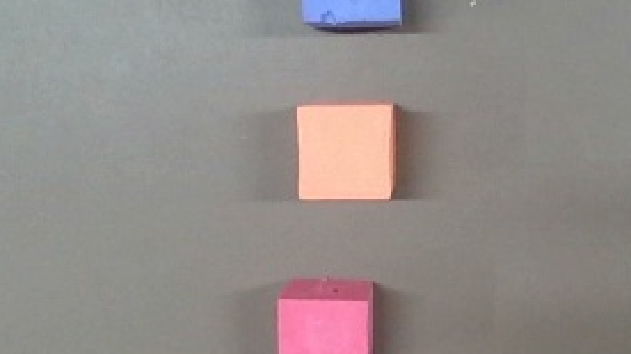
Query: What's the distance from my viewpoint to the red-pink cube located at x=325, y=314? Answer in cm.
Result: Around 58.9 centimetres.
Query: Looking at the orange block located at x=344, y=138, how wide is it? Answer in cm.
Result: I'd put it at 6.0 centimetres.
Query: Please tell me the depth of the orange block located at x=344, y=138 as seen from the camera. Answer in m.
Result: Maybe 0.566 metres.
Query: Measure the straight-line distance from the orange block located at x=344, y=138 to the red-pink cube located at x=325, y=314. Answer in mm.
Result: That's roughly 117 millimetres.
